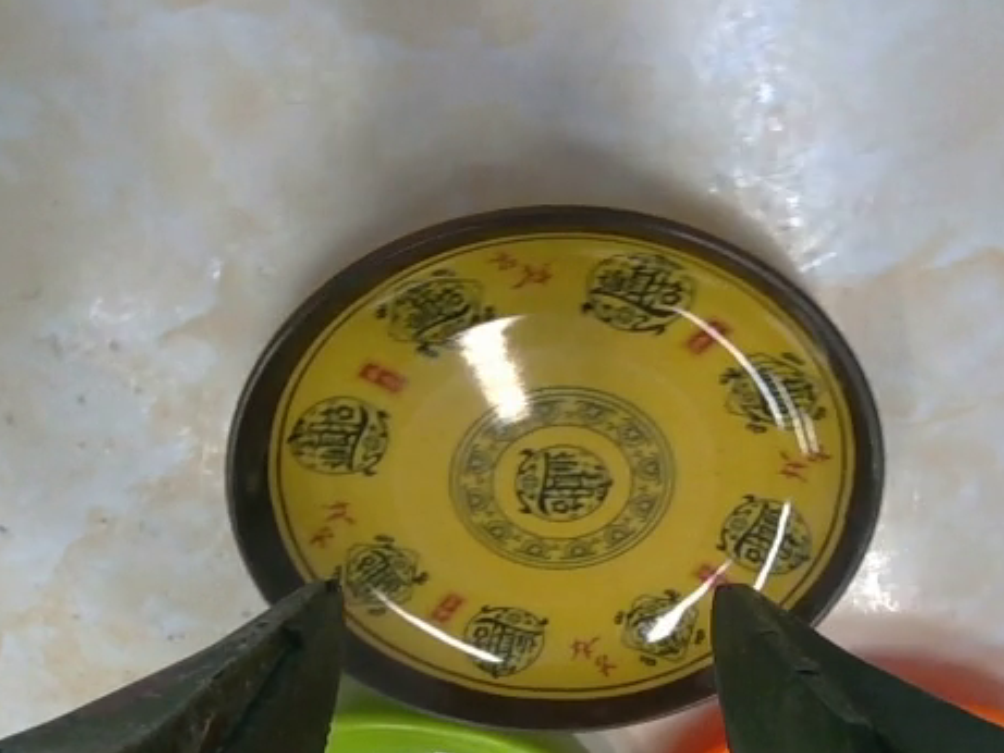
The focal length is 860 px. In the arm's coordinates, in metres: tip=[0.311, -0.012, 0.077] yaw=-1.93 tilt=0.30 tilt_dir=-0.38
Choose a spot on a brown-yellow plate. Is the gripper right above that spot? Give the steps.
Brown-yellow plate: pixel (556, 471)
Where the gripper would land: (531, 419)
Gap right in the image ≈ 0.006 m
Gap up in the image ≈ -0.015 m
Image right, in the arm's axes = (cos(yaw), sin(yaw)) = (cos(-1.93), sin(-1.93)) = (-0.352, -0.936)
Image up, in the arm's axes = (-sin(yaw), cos(yaw)) = (0.936, -0.352)
Move = gap right · image right + gap up · image up = 0.006 · (-0.352, -0.936) + (-0.015) · (0.936, -0.352) = (-0.016, 0.000) m
New position = tip + move = (0.311, -0.012) + (-0.016, 0.000) = (0.295, -0.012) m
Distance to move = √((-0.016)² + 0.000²) = 0.016 m
Lined up (within 0.02 m)? 0.016 < 0.02, so yes
